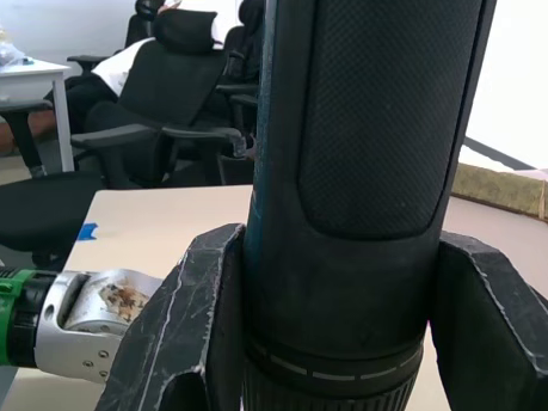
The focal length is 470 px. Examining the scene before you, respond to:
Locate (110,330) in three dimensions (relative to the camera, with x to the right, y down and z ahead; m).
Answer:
(-0.091, 0.069, 0.268)

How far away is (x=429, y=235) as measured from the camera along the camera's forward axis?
0.250ft

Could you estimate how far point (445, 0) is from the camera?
0.059m

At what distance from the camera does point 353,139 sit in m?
0.066

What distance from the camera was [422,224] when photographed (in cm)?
7.4

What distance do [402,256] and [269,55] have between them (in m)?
0.038

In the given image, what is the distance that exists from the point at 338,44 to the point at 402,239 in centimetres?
3.2

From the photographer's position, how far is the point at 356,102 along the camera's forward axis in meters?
0.064

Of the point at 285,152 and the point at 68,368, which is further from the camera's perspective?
the point at 68,368

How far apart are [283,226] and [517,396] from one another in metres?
0.040

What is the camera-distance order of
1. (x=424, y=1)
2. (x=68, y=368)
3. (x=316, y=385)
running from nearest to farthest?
(x=424, y=1)
(x=316, y=385)
(x=68, y=368)

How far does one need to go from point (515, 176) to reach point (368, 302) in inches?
26.92

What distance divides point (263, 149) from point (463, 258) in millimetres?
38

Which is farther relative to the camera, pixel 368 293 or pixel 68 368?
pixel 68 368

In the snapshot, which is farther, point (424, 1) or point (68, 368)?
point (68, 368)

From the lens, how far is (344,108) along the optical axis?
2.53 inches

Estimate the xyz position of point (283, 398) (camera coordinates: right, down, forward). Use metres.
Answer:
(0.002, 0.035, 0.086)

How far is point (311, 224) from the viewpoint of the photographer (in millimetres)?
72

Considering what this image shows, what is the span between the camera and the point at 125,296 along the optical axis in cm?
27.8

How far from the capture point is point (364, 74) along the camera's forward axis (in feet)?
0.204

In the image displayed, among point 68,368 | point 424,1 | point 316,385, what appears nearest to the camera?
point 424,1

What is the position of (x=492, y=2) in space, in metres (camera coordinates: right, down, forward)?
(0.031, -0.029, 0.064)
